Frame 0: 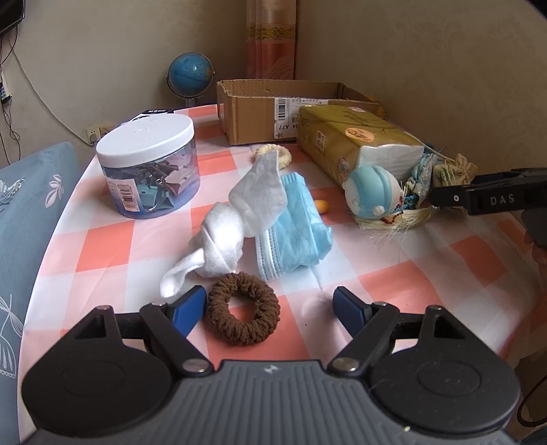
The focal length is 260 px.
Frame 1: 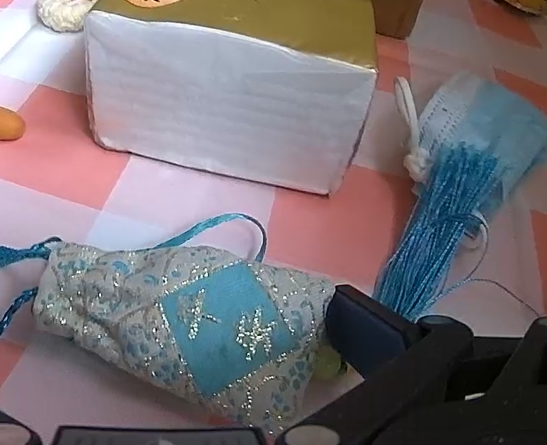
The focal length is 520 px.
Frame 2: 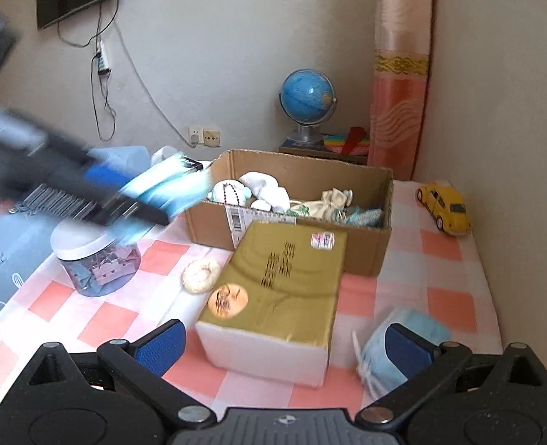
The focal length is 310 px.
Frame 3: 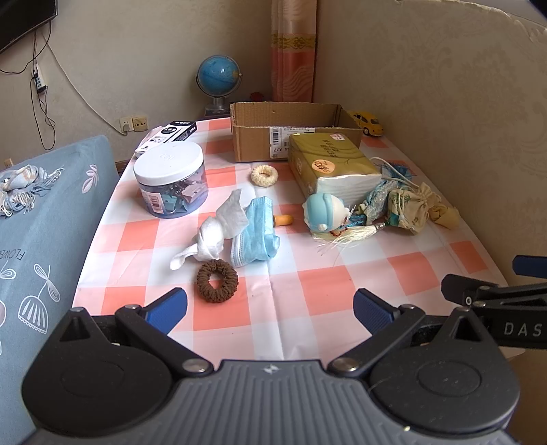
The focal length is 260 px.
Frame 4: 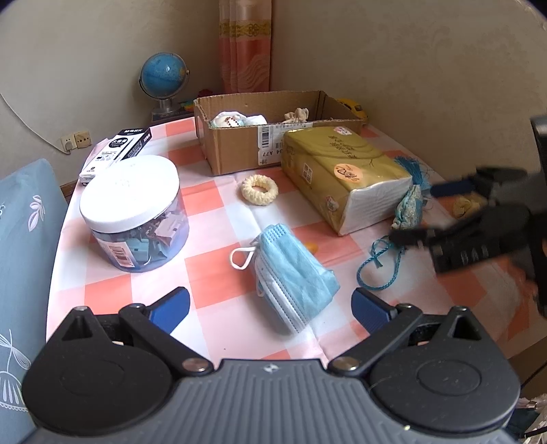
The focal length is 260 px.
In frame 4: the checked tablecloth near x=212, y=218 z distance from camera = 270 mm
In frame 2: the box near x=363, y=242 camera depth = 291 mm
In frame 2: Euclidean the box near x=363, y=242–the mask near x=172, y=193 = 182 mm
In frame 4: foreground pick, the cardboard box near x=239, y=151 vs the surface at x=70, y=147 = The cardboard box near x=239, y=151
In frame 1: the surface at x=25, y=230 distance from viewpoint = 162 mm
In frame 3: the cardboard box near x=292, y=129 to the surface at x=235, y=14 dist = 1097 mm
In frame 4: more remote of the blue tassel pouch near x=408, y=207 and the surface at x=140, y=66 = The surface at x=140, y=66
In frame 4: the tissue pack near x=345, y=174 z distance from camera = 232 mm
